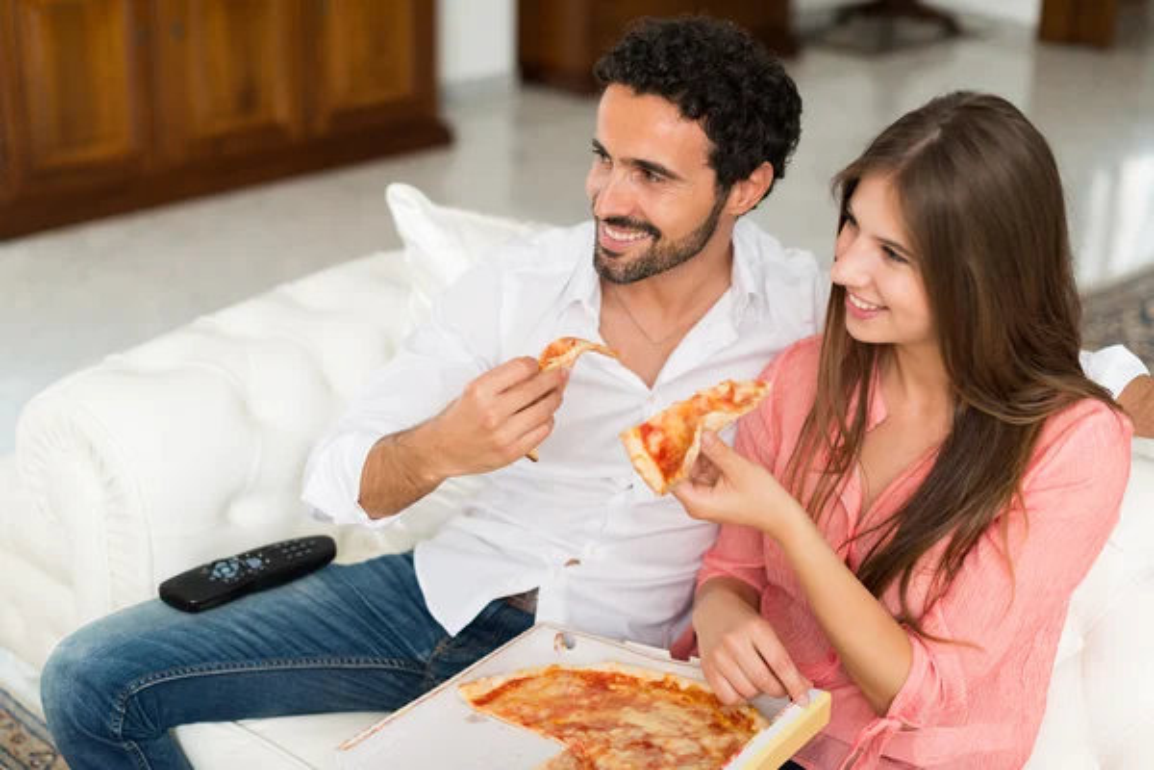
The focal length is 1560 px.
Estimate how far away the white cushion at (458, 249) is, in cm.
240.8
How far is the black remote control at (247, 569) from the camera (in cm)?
208.8
